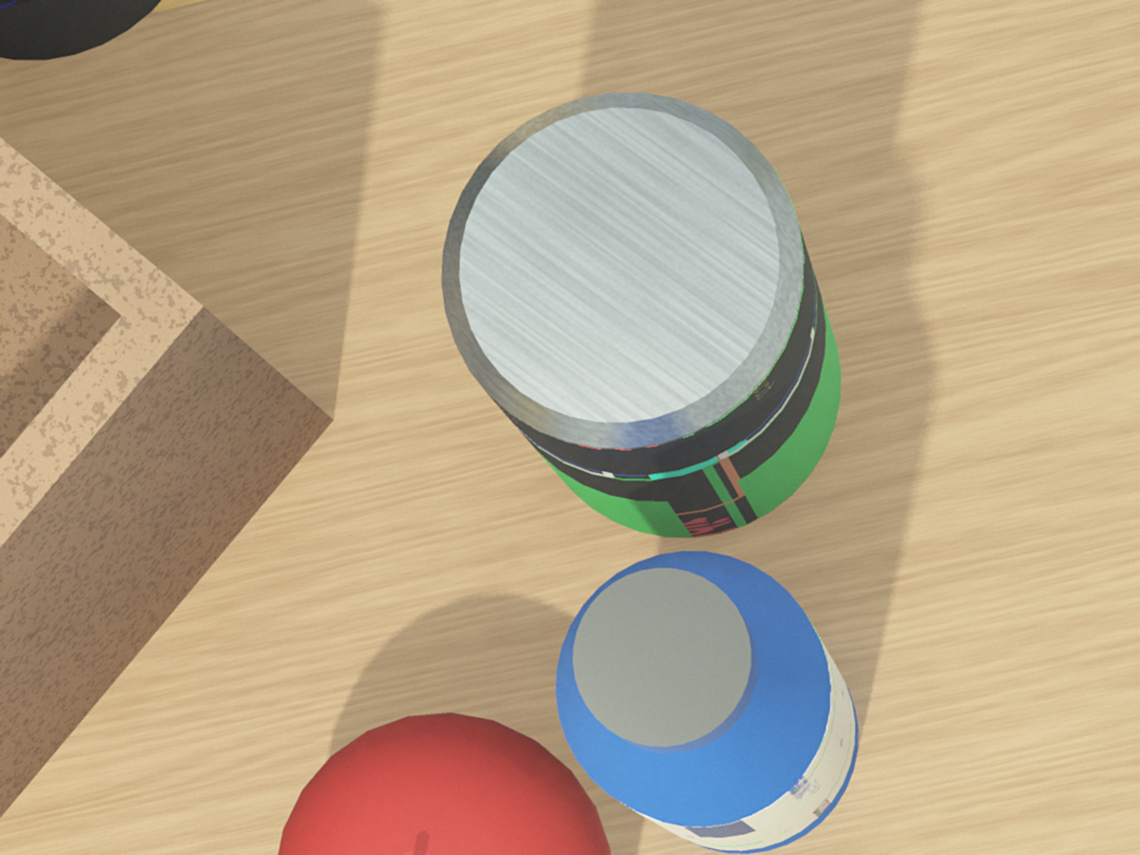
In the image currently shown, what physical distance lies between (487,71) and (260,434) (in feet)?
0.334

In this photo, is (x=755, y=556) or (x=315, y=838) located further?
(x=755, y=556)

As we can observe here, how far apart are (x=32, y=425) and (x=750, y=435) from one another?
13.3cm

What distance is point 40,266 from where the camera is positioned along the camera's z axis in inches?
30.69

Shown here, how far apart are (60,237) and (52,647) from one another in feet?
0.320

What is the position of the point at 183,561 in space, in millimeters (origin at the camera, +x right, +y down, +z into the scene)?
(-81, 28, 747)

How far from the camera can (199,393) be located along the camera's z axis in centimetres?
68.2

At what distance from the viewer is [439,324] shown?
2.520 feet

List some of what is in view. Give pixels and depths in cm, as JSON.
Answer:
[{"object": "can", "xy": [645, 312], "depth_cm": 63.7}]

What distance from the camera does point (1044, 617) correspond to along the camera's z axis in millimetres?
740

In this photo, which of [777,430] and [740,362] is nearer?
[740,362]

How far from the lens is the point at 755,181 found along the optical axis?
639 mm

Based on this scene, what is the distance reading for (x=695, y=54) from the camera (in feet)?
2.529

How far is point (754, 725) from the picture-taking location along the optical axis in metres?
0.615

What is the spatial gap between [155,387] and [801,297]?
0.121m

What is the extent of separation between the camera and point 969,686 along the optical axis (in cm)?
74.0

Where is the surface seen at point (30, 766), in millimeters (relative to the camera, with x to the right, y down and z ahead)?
(-114, 72, 755)

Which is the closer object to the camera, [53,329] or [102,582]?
[102,582]
